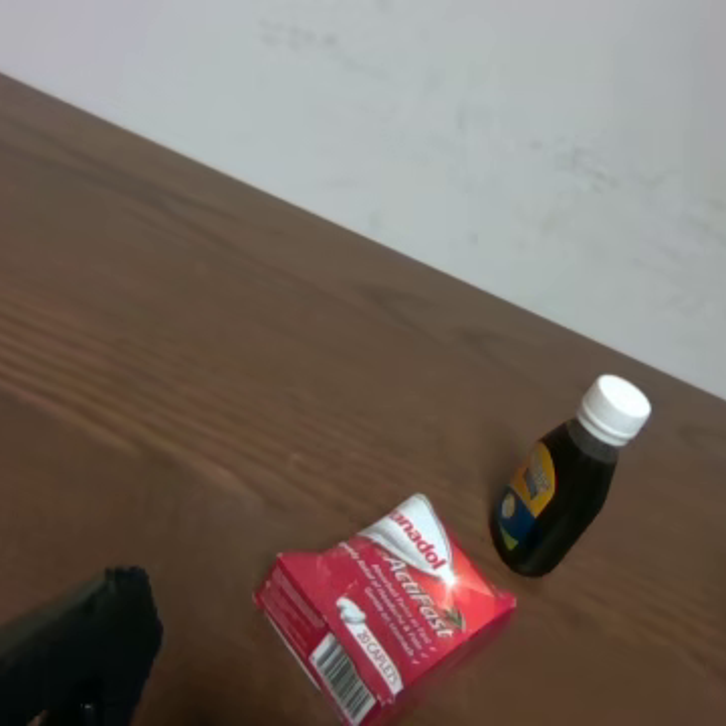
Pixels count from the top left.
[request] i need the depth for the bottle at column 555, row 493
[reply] I'd say 322 mm.
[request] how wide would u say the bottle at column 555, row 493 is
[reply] Around 42 mm across.
